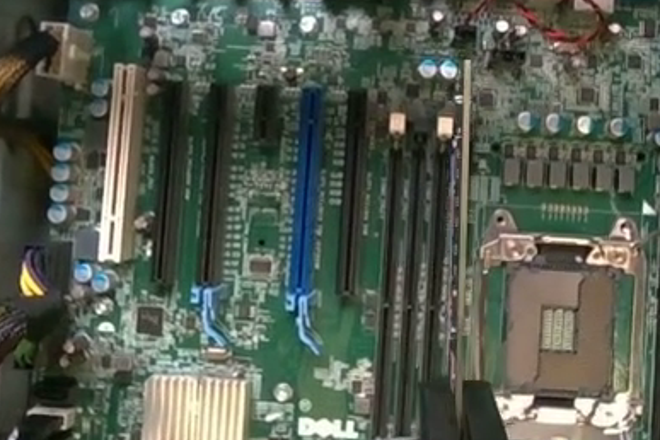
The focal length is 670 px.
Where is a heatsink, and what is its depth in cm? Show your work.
Position in the image: (193, 413)
Edges: (144, 427), (246, 431)
Size in pixels = sqrt((246 - 144)^2 + (431 - 427)^2) = 102 px
True size ≈ 4.4 cm
Distance = focal length * true size / size in pixels = 670 * 4.4 / 102 = 28.9 cm
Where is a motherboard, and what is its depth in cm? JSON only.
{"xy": [323, 208], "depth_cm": 30.3}
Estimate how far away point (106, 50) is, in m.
0.305
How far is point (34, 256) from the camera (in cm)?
27.2
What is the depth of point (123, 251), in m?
0.291
